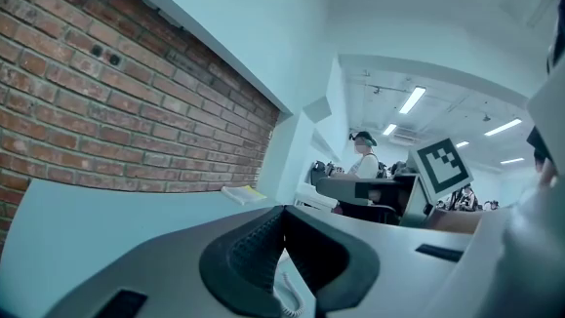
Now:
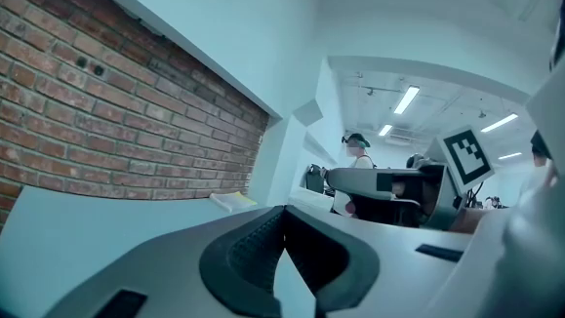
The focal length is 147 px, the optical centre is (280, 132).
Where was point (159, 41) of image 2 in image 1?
[177, 32]
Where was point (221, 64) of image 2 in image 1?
[239, 59]
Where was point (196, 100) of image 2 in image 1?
[212, 94]
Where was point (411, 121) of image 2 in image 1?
[416, 121]
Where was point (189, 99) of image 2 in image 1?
[205, 91]
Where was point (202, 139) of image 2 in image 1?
[216, 133]
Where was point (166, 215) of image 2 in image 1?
[181, 207]
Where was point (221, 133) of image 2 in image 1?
[234, 127]
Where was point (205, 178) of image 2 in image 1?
[217, 172]
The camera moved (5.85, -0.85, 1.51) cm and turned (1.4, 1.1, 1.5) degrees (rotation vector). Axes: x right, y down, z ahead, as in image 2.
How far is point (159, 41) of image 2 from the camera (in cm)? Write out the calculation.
Same point in image 1: (177, 32)
Lens distortion: too large to triangulate
Estimated depth ~ 44.6 cm
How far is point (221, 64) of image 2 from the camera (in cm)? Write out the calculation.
Same point in image 1: (239, 59)
Lens distortion: too large to triangulate
Estimated depth ~ 60.3 cm
